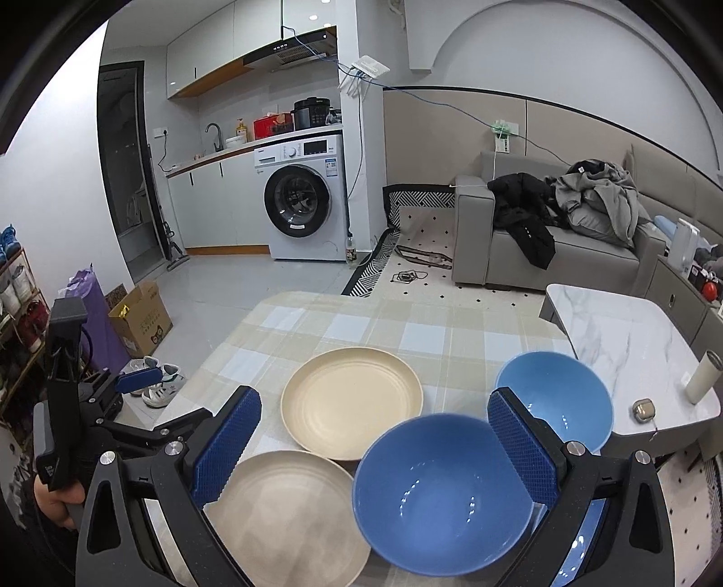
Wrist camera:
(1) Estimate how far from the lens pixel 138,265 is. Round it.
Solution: Pixel 138,265 has a depth from the camera of 2.3 m.
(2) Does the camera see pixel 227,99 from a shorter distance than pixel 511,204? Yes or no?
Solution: no
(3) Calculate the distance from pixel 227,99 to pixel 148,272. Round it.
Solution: From pixel 227,99 to pixel 148,272 it is 2.0 m.
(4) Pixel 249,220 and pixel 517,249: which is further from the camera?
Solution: In terms of distance to the camera, between pixel 249,220 and pixel 517,249 the larger belongs to pixel 249,220.
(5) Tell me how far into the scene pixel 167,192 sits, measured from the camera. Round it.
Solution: From the lens, pixel 167,192 is about 2.0 m away.
